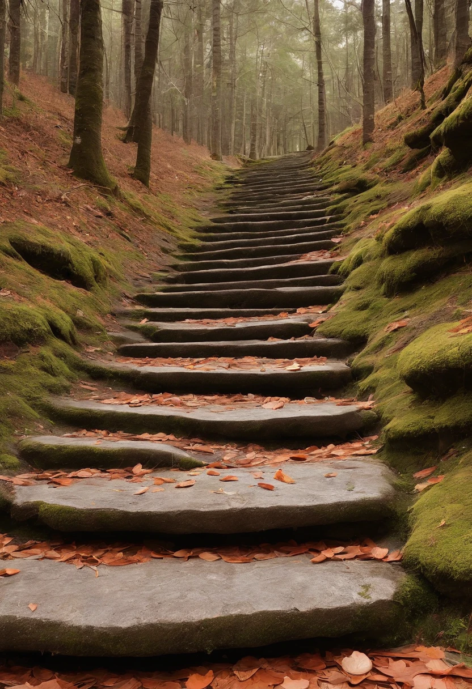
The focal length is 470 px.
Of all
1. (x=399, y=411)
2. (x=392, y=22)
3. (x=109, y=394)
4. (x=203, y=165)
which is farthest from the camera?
(x=392, y=22)

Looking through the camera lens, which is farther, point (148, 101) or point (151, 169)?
point (151, 169)

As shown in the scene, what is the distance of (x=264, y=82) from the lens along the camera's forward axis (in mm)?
32906

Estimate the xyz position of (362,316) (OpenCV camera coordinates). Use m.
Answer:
(1.14, -0.25, 4.26)

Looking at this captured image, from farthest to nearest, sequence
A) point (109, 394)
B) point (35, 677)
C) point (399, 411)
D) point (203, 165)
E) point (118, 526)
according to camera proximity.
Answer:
point (203, 165) > point (109, 394) > point (399, 411) > point (118, 526) > point (35, 677)

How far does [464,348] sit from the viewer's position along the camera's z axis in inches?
93.2

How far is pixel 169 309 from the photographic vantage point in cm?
563

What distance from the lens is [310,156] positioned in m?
19.1

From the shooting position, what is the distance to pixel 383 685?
4.75ft

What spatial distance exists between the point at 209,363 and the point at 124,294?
1.99 meters

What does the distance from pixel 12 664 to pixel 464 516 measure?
1751 millimetres

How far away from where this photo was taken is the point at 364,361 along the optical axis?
3.68 metres

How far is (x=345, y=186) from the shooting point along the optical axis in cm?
883

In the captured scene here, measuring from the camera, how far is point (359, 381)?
11.9ft

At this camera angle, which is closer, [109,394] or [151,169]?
[109,394]

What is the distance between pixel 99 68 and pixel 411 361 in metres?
6.97

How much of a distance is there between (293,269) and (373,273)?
1639 millimetres

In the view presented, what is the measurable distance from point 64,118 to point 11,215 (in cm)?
641

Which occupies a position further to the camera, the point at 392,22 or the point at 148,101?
the point at 392,22

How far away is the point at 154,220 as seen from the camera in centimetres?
814

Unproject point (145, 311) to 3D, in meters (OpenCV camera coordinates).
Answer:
(-1.06, -0.38, 5.52)

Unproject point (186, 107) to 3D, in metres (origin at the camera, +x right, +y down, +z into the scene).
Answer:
(-2.09, -10.07, 20.11)

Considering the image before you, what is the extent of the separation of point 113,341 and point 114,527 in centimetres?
278
